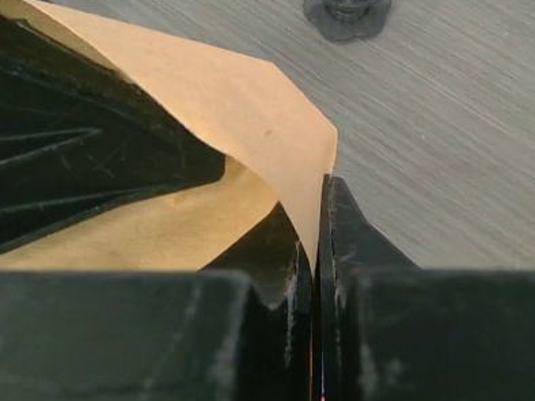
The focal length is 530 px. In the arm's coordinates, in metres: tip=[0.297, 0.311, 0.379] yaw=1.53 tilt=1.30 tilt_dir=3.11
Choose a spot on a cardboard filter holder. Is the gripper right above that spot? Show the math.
Cardboard filter holder: pixel (236, 102)
Going straight down, the gripper lands at: (317, 187)
Gap right in the image ≈ -0.018 m
Gap up in the image ≈ 0.009 m
Image right, in the arm's axes = (cos(yaw), sin(yaw)) = (cos(1.53), sin(1.53)) = (0.041, 0.999)
Image up, in the arm's axes = (-sin(yaw), cos(yaw)) = (-0.999, 0.041)
Move = gap right · image right + gap up · image up = -0.018 · (0.041, 0.999) + 0.009 · (-0.999, 0.041) = (-0.010, -0.018) m
New position = tip + move = (0.297, 0.311) + (-0.010, -0.018) = (0.287, 0.293) m
Distance to move = √((-0.010)² + (-0.018)²) = 0.021 m
Lined up (within 0.02 m)? 0.021 ≥ 0.02, so no
